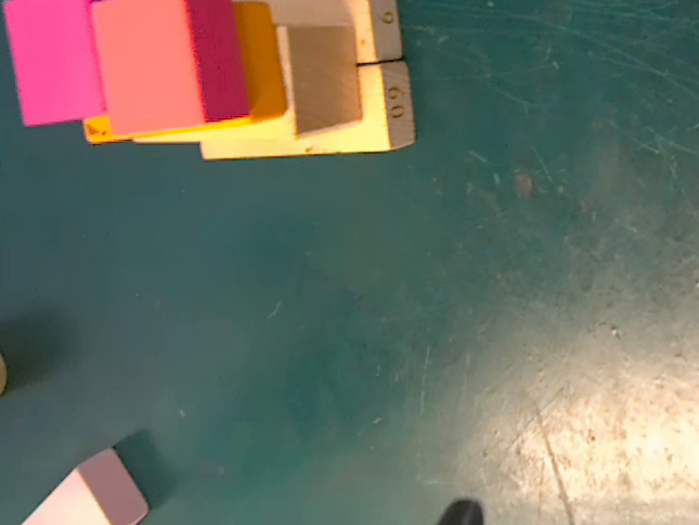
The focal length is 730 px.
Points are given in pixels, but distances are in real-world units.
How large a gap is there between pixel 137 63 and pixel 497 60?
9.2cm

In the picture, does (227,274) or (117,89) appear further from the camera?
(227,274)

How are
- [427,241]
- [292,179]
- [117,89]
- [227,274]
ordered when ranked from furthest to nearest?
[227,274], [292,179], [427,241], [117,89]

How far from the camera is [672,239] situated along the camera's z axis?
0.195m

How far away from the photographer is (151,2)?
0.187m

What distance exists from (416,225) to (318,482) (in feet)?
0.341

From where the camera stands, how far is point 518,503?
0.252m

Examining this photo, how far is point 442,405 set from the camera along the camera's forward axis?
26.1 cm

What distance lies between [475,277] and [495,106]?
0.172 feet

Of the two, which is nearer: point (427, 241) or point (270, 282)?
point (427, 241)

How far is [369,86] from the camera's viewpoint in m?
0.229

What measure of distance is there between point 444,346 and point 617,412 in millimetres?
61

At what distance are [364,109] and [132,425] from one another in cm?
18.1

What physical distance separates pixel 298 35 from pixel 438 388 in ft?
0.387

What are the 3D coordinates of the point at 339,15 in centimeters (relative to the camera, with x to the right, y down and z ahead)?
(-0.3, -7.0, 22.9)

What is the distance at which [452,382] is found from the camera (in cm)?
25.6

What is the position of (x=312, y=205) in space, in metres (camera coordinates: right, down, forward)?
(-0.010, -0.019, 0.274)

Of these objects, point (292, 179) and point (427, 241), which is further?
point (292, 179)

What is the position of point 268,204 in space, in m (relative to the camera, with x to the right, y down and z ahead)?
(-0.025, -0.021, 0.286)

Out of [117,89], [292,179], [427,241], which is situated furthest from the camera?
[292,179]

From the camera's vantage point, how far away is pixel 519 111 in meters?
0.216

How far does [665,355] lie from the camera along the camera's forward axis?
0.676 feet

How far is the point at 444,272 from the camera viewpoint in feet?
0.813
